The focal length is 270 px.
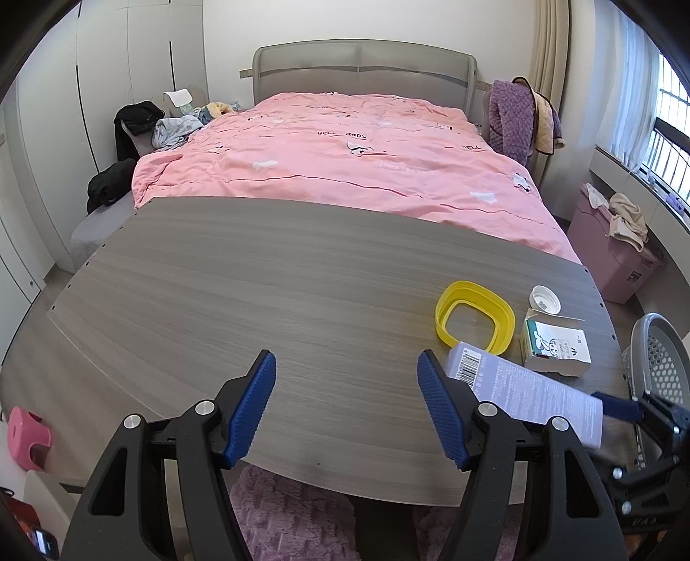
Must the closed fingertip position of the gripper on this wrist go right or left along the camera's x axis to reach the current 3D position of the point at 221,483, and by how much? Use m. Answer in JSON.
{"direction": "left", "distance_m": 0.032}

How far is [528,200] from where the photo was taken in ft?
2.038

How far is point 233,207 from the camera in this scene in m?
0.349

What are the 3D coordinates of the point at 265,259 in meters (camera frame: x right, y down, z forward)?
(-0.086, -0.038, 0.272)

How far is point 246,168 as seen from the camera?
0.640m

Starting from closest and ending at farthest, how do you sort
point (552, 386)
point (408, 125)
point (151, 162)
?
point (552, 386), point (151, 162), point (408, 125)

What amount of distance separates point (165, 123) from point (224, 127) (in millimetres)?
642

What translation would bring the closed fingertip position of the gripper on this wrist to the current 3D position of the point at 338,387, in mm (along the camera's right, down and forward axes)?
(-5, 31, 52)

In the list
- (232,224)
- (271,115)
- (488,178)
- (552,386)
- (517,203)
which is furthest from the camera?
(271,115)

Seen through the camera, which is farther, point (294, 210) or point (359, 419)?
point (294, 210)

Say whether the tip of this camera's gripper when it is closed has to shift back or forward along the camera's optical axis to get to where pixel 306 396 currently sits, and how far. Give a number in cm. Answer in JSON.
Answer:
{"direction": "forward", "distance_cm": 4.6}

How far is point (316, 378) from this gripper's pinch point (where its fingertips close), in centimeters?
6.6

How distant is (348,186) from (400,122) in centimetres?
92.6

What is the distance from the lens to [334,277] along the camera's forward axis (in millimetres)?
255

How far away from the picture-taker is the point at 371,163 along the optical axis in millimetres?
667

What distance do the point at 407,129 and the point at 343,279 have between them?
1102mm

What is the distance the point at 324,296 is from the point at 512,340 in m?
0.179

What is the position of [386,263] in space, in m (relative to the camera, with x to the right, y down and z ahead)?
(0.041, -0.033, 0.271)

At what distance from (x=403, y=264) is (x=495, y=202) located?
478mm

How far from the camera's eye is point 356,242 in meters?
0.293

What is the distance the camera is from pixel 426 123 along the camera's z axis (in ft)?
3.858

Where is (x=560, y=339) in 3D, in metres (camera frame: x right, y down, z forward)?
(0.189, 0.039, 0.175)

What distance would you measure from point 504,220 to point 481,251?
1.000 ft

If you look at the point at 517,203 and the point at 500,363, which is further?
the point at 517,203

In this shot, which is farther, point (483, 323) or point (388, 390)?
point (483, 323)

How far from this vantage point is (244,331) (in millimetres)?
212

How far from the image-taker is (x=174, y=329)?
0.209 metres
